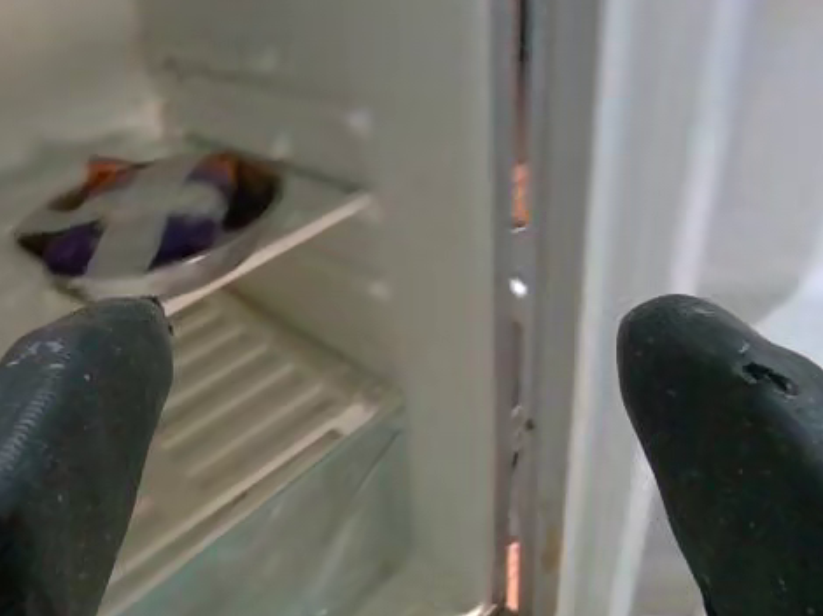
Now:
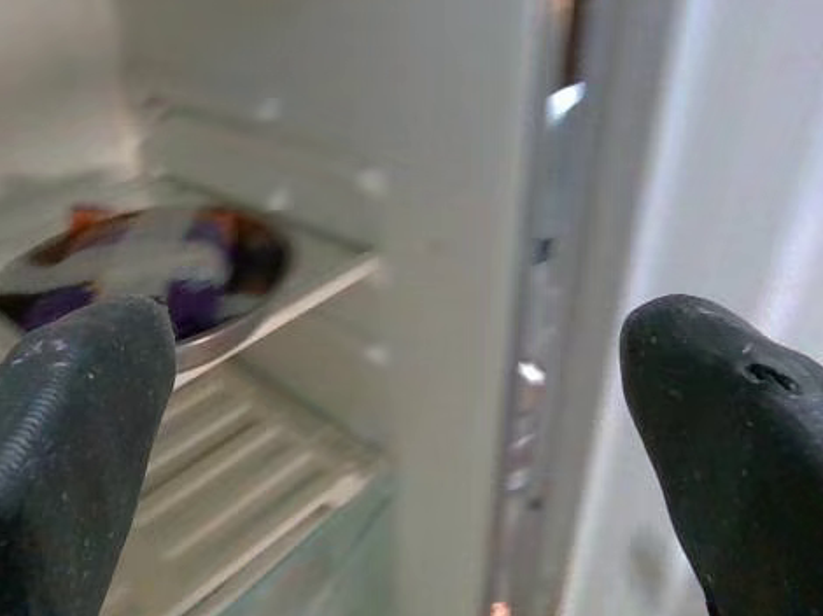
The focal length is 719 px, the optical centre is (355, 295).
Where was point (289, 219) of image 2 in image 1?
[290, 165]
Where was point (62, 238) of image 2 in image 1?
[80, 188]
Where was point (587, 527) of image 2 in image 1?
[576, 444]
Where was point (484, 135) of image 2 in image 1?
[450, 68]
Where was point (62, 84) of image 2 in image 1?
[84, 52]
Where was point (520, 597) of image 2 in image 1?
[526, 520]
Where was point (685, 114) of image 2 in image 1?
[618, 30]
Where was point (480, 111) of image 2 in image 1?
[445, 45]
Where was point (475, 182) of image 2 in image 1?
[447, 115]
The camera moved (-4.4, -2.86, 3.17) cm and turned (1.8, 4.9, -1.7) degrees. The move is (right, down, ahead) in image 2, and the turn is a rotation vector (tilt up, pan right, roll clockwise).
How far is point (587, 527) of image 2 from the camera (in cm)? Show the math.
Match in image 1: (576, 444)
Lens distortion: small
Without the rotation = (576, 444) rotated by (-1.8, -4.9, 1.7) degrees = (507, 470)
Parallax in x = 507 − 587 = -80 px
Pixels from centre = 507 − 355 = 152 px
Depth = (focal length × move right − pixels from centre × move ahead) / parallax = (719 × (-4.4) − 152 × 3.17) / (-80) = (-3163.6 − 481.84) / (-80) = -3645.44 / (-80) = 45.6 cm
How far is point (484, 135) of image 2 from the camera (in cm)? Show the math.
Match in image 1: (450, 68)
Lens distortion: small
Without the rotation = (450, 68) rotated by (-1.8, -4.9, 1.7) degrees = (394, 96)
Parallax in x = 394 − 484 = -90 px
Pixels from centre = 394 − 355 = 39 px
Depth = (focal length × move right − pixels from centre × move ahead) / parallax = (719 × (-4.4) − 39 × 3.17) / (-90) = (-3163.6 − 123.63) / (-90) = -3287.23 / (-90) = 36.5 cm
